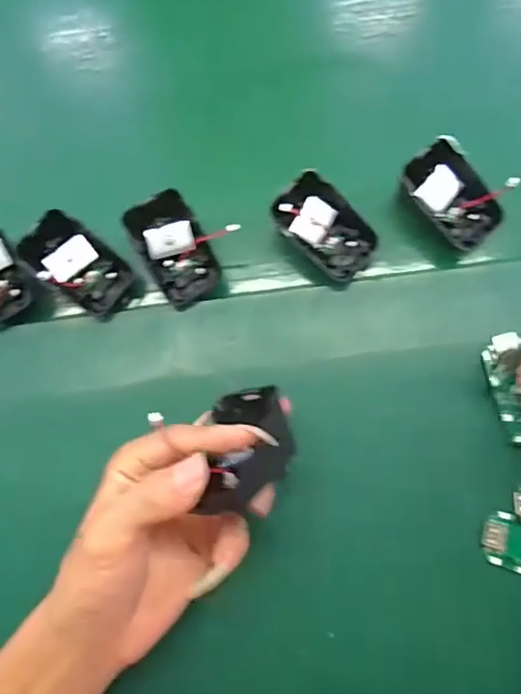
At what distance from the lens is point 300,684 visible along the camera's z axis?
0.329 metres

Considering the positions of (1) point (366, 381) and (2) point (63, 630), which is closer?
(2) point (63, 630)

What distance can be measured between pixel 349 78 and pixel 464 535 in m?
0.529

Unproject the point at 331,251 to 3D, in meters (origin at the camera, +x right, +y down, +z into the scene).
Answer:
(0.047, -0.064, 0.377)

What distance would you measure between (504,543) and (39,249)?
1.083ft

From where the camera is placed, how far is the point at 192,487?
25.8 cm

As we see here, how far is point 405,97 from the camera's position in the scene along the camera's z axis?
2.161 feet

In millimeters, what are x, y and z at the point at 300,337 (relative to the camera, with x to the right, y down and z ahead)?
(26, -7, 374)

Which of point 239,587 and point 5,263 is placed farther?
point 5,263

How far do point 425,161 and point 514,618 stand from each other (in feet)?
0.887

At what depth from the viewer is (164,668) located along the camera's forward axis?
0.325m

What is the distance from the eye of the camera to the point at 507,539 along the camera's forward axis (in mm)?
334

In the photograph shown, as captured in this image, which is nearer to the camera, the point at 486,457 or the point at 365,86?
the point at 486,457

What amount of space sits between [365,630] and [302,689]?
0.045 m

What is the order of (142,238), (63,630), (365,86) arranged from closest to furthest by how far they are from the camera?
(63,630) < (142,238) < (365,86)

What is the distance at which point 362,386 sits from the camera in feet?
1.218

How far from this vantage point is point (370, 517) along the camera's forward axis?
13.95 inches

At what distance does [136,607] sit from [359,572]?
0.130 meters

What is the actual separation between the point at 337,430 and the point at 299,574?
86 mm

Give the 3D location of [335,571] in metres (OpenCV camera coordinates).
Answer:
(0.044, 0.130, 0.349)

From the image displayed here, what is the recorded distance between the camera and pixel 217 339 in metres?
0.361

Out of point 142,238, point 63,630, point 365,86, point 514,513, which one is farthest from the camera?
point 365,86

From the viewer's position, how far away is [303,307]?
37.3cm
